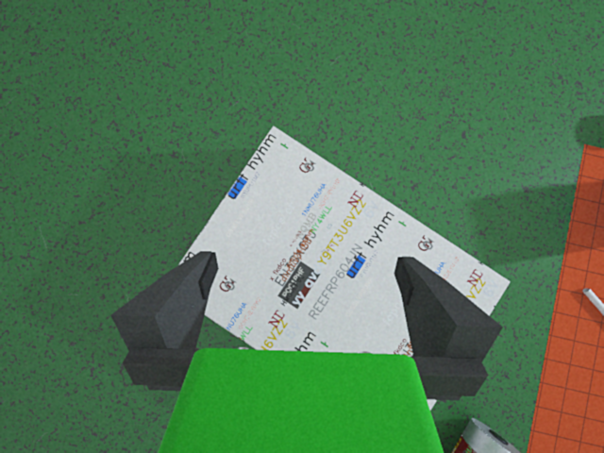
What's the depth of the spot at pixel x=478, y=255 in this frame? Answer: Around 0.212 metres
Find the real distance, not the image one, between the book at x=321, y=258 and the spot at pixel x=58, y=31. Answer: Around 0.256 metres
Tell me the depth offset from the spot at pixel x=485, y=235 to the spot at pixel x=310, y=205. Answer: Around -0.036 metres
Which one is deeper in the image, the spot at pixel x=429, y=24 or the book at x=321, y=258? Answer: The spot at pixel x=429, y=24
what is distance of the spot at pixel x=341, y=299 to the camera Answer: Around 0.175 metres
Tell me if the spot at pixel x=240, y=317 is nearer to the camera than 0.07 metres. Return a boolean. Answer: False
